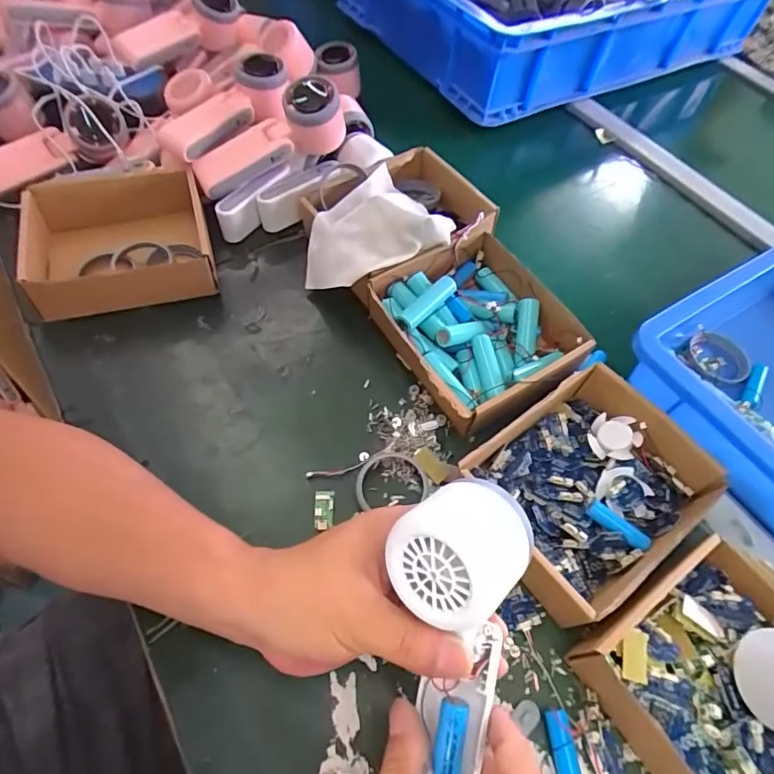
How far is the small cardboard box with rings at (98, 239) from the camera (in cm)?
49.2
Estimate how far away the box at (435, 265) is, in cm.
46.6
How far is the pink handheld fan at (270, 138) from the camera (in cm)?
52.3
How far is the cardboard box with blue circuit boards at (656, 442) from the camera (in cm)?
39.3
